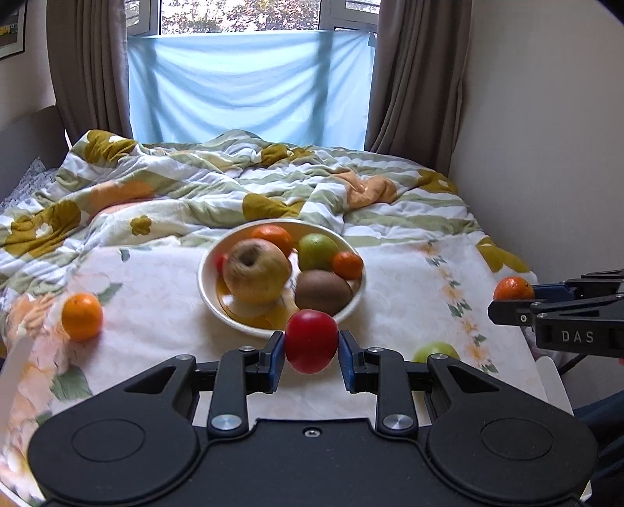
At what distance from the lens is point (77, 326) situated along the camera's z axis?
0.240m

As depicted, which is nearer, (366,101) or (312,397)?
(312,397)

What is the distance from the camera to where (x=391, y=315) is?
1.092 ft

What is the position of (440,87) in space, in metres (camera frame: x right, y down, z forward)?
(0.605, -0.868, 1.069)

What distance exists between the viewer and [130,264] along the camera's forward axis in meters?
0.362

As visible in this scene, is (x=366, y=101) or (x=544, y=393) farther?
(x=366, y=101)

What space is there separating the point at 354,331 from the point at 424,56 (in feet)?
4.341

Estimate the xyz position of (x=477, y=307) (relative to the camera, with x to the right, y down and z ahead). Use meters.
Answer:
(0.224, 0.047, 0.346)

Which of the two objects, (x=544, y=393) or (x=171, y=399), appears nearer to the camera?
(x=171, y=399)

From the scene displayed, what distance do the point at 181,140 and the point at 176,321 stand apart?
55.85 inches

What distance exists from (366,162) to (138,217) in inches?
34.57

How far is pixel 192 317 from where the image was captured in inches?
12.12

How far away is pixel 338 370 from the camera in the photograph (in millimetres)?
275

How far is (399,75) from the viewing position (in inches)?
41.29

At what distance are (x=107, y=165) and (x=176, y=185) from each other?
12.73 inches

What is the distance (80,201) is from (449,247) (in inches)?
40.58

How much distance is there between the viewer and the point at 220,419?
0.201ft

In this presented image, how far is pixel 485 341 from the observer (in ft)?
1.004

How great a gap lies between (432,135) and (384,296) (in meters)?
1.248

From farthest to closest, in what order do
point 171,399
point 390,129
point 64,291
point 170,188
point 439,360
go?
point 390,129 → point 170,188 → point 64,291 → point 439,360 → point 171,399

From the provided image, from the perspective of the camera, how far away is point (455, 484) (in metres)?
0.039

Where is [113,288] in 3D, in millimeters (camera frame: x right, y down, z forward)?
(-266, 22, 324)

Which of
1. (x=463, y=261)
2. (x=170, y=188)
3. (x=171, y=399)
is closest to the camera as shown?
(x=171, y=399)
